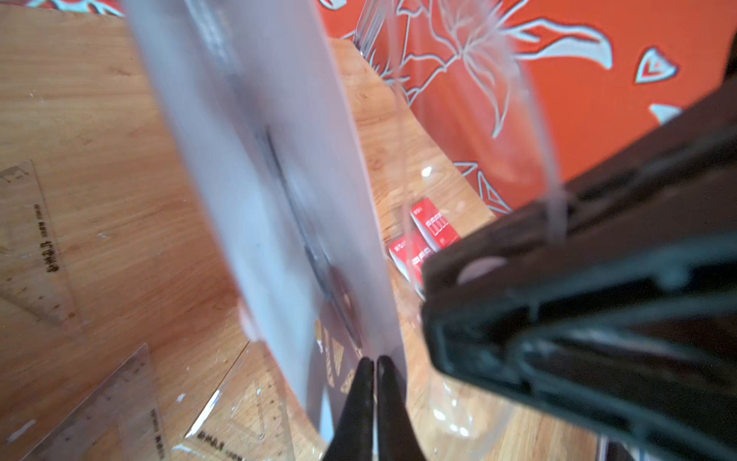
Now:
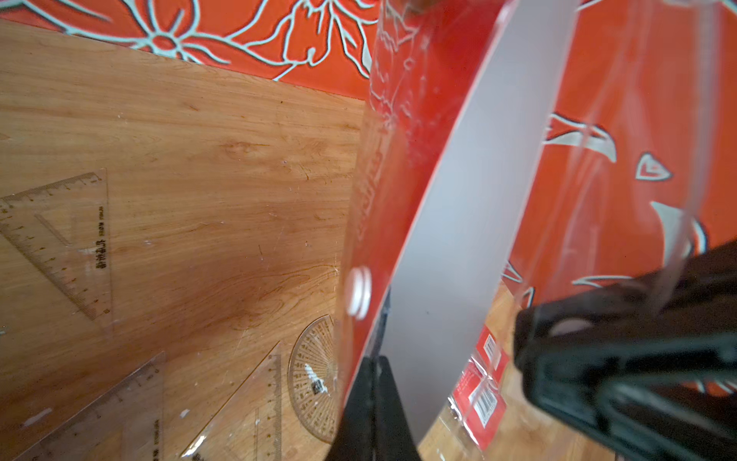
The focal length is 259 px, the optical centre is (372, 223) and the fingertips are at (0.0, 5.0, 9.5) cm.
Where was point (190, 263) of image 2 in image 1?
[157, 249]
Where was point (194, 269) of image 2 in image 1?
[162, 256]
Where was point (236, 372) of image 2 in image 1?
[228, 349]
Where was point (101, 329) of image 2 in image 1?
[71, 333]
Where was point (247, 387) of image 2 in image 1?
[243, 361]
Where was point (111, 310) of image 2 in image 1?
[77, 313]
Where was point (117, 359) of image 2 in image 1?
[96, 359]
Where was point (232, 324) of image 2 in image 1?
[216, 304]
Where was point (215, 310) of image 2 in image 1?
[194, 293]
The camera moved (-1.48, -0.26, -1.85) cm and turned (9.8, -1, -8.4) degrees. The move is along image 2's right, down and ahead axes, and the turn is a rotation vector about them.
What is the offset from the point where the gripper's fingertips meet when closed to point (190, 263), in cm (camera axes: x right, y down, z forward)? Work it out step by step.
Same point in image 1: (157, 249)
Lens distortion: small
Without the rotation = (157, 249) rotated by (-9.8, 1, 8.4) degrees = (155, 262)
Disparity in x = 155 - 190 = -35 px
Pixels from centre = 155 - 372 = -217 px
Depth = (focal length × move right - pixels from centre × move ahead) / disparity = (259 × (-1.48) - (-217) × (-1.85)) / (-35) = (-383.32 - 401.45) / (-35) = -784.77 / (-35) = 22.4 cm
Right of the camera ≈ -15.8 cm
Down from the camera ≈ 3.3 cm
From the fingertips = (right, down, depth) - fingertips = (-15.8, 3.3, 22.4) - (0.0, 5.0, 9.5) = (-15.8, -1.7, 12.9) cm
Is that point where the fingertips would close? no
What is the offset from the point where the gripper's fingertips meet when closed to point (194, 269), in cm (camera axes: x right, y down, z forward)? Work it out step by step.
Same point in image 1: (162, 256)
Lens distortion: small
Without the rotation = (162, 256) rotated by (-9.8, 1, 8.4) degrees = (158, 270)
Disparity in x = 158 - 194 = -36 px
Pixels from centre = 158 - 372 = -214 px
Depth = (focal length × move right - pixels from centre × move ahead) / disparity = (259 × (-1.48) - (-214) × (-1.85)) / (-36) = (-383.32 - 395.9) / (-36) = -779.22 / (-36) = 21.6 cm
Right of the camera ≈ -15.0 cm
Down from the camera ≈ 3.7 cm
From the fingertips = (right, down, depth) - fingertips = (-15.0, 3.7, 21.6) - (0.0, 5.0, 9.5) = (-15.0, -1.3, 12.1) cm
Is that point where the fingertips would close? no
